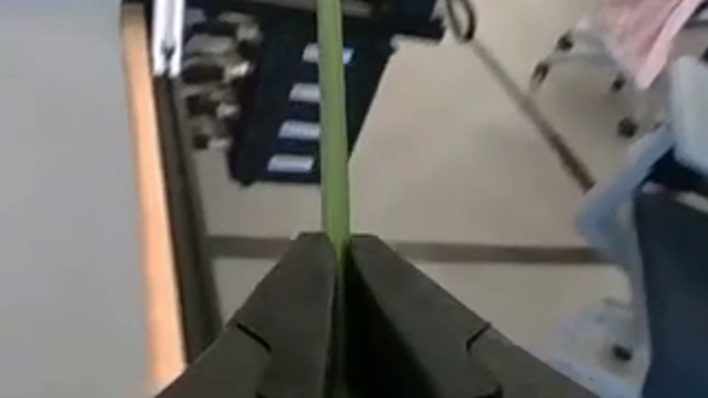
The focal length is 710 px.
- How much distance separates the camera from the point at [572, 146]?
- ~2.42 m.
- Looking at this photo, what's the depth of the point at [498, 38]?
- ~2.94 m.
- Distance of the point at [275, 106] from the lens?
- ~0.67 m.
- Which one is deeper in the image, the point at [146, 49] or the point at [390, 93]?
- The point at [390, 93].
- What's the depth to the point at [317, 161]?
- ~0.73 m.
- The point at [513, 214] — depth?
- ~2.02 m.
